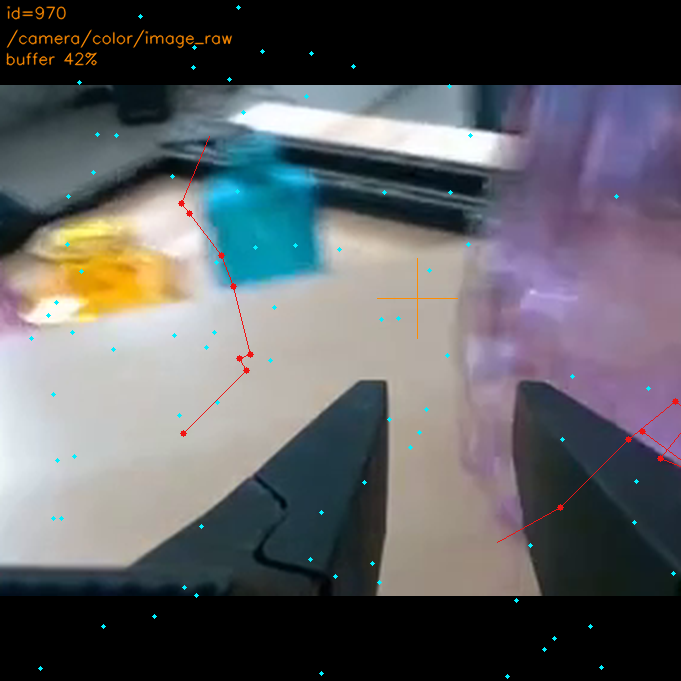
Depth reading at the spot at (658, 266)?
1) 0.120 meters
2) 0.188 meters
1) 0.120 meters
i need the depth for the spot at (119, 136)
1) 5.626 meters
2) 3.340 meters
2) 3.340 meters
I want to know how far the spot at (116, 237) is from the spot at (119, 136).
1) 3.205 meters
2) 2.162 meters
1) 3.205 meters
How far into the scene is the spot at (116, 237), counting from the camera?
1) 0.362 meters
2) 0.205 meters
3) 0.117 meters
1) 0.362 meters
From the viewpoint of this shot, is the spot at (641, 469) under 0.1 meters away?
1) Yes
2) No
1) Yes
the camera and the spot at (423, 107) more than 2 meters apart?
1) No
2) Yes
2) Yes
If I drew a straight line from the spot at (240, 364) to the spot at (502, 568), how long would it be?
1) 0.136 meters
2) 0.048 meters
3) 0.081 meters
3) 0.081 meters
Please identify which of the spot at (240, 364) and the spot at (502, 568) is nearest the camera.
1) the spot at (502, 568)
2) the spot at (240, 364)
1) the spot at (502, 568)
